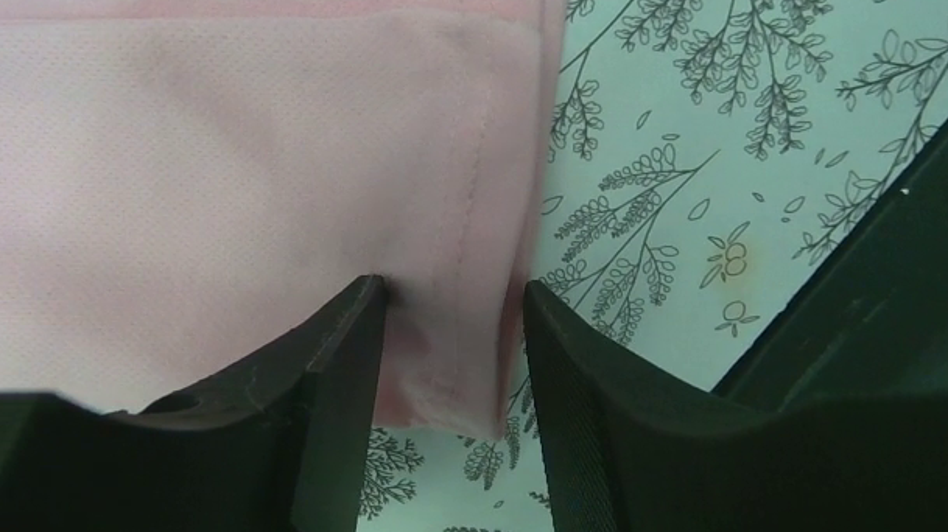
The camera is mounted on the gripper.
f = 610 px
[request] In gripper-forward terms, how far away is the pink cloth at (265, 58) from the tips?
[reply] 3.0 centimetres.
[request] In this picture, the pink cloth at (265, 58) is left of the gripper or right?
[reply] Left.
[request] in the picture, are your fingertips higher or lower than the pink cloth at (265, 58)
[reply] Lower.
